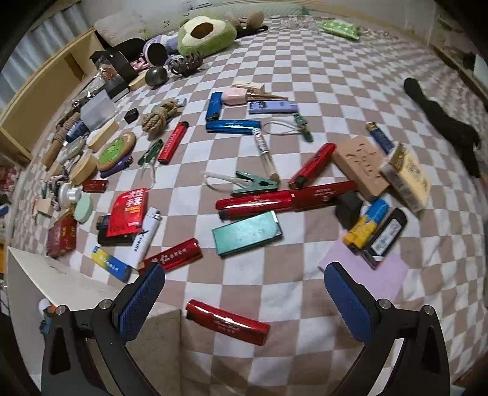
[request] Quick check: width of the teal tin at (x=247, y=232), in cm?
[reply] Approx. 3.0 cm
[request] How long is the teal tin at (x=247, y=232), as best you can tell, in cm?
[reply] Approx. 6.8 cm
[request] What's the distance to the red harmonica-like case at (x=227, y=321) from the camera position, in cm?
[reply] Approx. 15.2 cm
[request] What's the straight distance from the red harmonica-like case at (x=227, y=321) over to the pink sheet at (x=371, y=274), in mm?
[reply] Approx. 148 mm
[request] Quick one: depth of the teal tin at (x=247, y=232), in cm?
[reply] Approx. 18.5 cm
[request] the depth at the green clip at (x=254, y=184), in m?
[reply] Approx. 0.206 m
